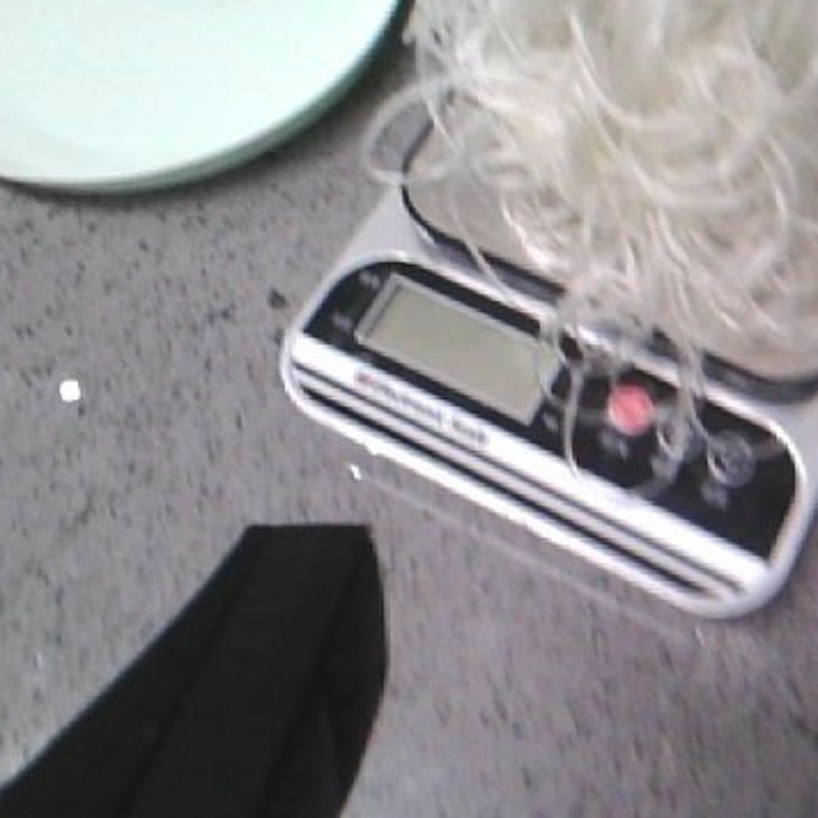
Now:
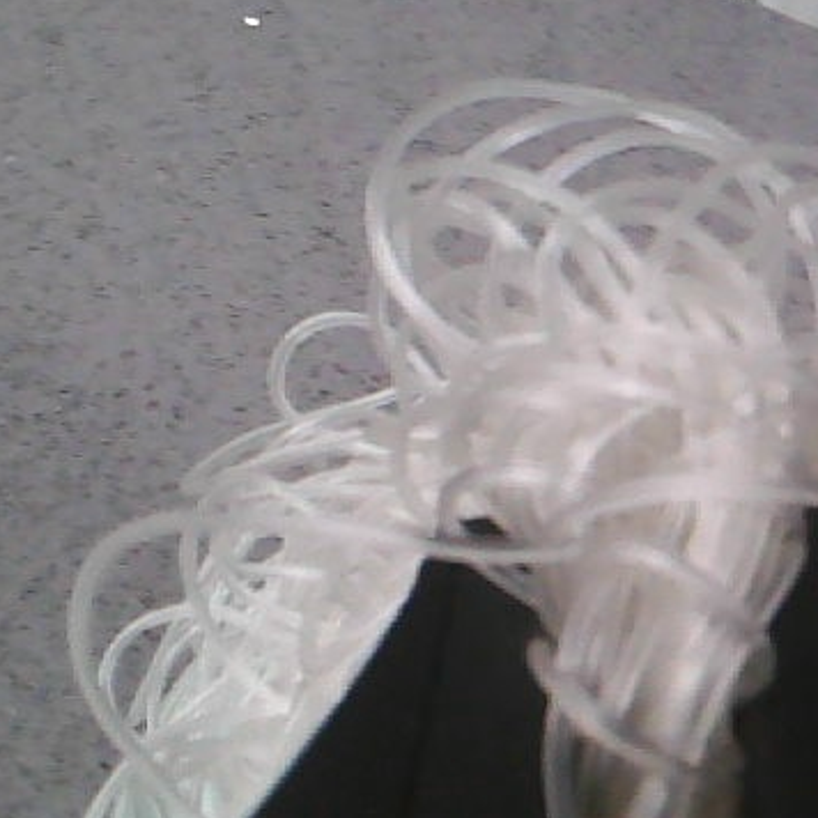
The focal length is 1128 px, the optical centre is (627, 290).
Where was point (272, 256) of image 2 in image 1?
out of view
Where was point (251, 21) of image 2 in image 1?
out of view
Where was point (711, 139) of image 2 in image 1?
out of view
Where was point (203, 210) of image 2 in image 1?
out of view
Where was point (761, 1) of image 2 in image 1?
out of view
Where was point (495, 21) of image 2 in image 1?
out of view
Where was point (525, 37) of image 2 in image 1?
out of view
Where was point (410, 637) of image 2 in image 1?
on the gripper
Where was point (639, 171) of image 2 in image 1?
out of view
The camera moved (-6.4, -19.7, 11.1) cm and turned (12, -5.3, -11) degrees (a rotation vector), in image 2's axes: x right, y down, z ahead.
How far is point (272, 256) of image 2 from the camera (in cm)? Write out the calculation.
Same point in image 1: out of view, so can't triangulate
Estimated depth ≈ 45.6 cm
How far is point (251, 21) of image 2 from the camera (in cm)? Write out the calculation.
Same point in image 1: out of view, so can't triangulate
Estimated depth ≈ 55.4 cm
